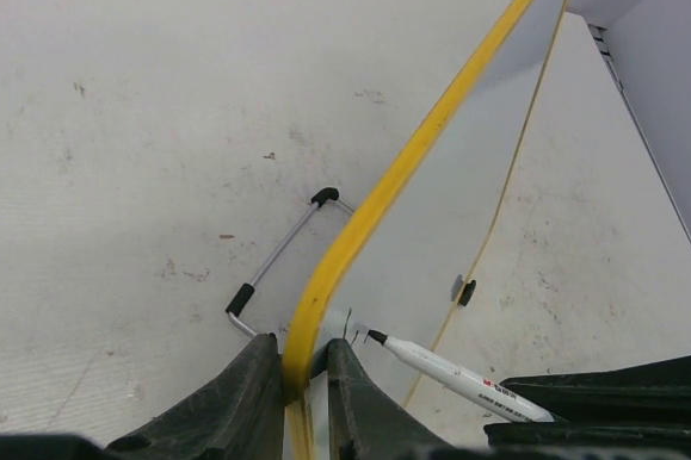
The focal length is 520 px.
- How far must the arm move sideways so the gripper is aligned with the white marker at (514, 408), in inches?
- 3.0 in right
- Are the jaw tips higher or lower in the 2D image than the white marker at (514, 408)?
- higher
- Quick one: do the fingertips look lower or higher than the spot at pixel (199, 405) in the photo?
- higher
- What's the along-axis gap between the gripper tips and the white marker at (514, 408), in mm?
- around 5 mm
